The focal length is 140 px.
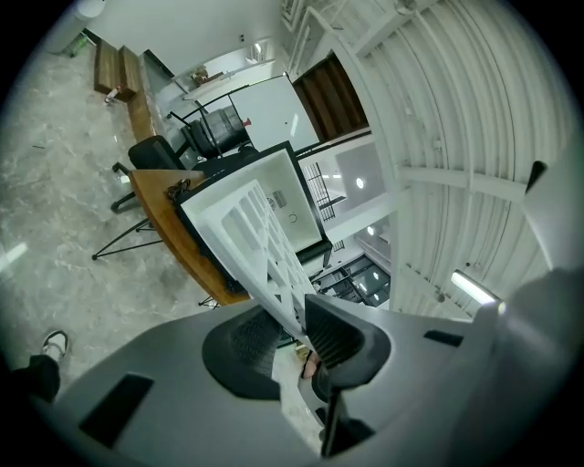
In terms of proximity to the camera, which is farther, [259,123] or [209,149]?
[209,149]

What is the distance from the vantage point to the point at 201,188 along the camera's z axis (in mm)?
402

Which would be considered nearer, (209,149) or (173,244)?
(173,244)

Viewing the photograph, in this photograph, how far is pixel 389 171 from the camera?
149.6 centimetres

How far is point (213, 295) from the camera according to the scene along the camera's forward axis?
1.499ft

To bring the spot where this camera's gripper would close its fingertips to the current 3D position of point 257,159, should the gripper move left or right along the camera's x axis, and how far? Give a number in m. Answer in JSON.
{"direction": "left", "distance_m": 0.119}

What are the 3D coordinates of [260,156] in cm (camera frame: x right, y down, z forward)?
(-10.2, -23.9, 39.9)

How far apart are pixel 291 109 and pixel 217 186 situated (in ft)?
5.93

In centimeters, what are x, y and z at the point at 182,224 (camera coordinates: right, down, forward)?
(-40.8, -2.5, 43.4)

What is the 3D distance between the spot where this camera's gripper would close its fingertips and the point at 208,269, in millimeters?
512

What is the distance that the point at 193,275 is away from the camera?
40.9 centimetres

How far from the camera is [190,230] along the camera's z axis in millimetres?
446

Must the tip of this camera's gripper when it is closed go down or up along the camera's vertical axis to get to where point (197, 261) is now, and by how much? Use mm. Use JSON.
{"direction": "down", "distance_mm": 56}

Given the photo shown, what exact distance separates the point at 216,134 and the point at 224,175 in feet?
7.51

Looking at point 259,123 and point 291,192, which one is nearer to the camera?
point 291,192

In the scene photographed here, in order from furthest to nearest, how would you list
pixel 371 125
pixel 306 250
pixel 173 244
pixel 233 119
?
pixel 233 119
pixel 371 125
pixel 306 250
pixel 173 244

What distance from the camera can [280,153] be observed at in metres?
0.41

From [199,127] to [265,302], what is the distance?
110.29 inches

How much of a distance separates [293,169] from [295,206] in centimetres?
26.9

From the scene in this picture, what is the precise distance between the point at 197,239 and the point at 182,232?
0.06 m

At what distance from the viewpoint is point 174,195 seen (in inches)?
16.12

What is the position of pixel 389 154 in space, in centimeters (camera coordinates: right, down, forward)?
(117.6, -94.2, 135.3)

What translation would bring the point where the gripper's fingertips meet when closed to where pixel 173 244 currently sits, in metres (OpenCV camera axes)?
(-0.388, -0.011, 0.250)

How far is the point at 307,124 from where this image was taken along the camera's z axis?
1571 millimetres

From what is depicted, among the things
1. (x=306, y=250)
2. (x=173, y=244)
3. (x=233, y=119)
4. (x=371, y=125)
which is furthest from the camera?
(x=233, y=119)

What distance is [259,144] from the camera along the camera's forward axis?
160.9 cm

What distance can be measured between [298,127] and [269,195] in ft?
5.04
